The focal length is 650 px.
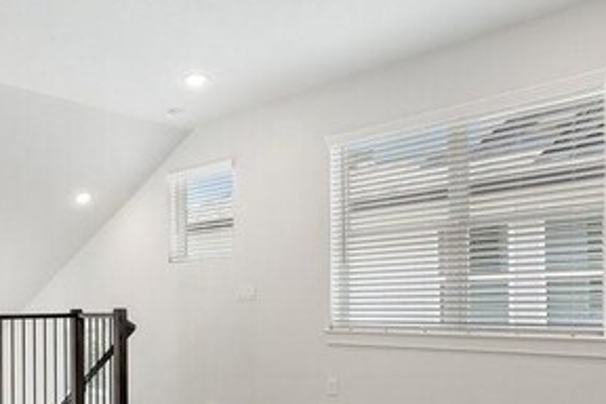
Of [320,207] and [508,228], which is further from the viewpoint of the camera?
[320,207]

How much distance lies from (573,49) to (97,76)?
2888mm

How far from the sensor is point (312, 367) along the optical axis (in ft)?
15.7

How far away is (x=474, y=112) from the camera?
14.1 ft

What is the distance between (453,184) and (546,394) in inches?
53.9

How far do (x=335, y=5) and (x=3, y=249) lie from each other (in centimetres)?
441

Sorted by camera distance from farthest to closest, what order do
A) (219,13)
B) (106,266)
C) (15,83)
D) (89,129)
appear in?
1. (106,266)
2. (89,129)
3. (15,83)
4. (219,13)

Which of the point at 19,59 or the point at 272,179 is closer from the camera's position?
the point at 19,59

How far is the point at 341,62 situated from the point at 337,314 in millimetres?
1727

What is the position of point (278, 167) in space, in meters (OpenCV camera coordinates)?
(-0.22, -0.25, 5.20)

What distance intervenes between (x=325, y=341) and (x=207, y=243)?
1.53m

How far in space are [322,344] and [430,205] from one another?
1.23 metres

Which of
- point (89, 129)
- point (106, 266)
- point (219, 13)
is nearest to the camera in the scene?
point (219, 13)

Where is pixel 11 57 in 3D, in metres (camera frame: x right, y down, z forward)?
(-1.87, -0.92, 4.05)

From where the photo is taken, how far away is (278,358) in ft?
16.3

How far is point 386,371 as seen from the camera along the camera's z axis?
4431 mm

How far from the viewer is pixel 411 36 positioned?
4.25 meters

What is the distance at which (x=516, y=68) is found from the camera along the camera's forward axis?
165 inches

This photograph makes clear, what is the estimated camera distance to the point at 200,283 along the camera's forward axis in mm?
5606

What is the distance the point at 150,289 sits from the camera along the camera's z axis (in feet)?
19.9

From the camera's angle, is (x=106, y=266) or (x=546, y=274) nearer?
(x=546, y=274)

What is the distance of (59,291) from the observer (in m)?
7.16

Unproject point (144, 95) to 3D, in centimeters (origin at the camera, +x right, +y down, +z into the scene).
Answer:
(-122, -80, 495)
